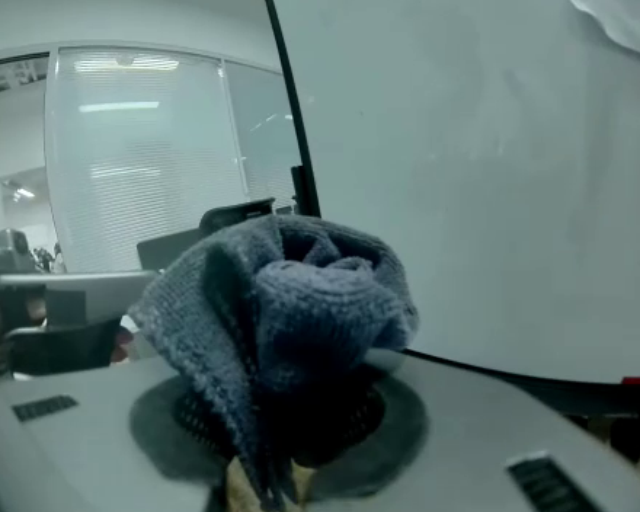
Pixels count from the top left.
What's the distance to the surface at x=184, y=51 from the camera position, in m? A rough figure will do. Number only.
1.03
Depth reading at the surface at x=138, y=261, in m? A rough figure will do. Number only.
1.09
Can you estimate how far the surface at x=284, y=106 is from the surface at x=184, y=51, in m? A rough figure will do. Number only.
1.06
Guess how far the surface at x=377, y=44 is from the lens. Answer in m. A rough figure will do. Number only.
0.21
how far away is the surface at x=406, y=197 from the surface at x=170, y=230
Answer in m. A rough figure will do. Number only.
1.45
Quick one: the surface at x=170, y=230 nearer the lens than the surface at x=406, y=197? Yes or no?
No.
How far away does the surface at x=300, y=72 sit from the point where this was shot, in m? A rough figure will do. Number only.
0.29
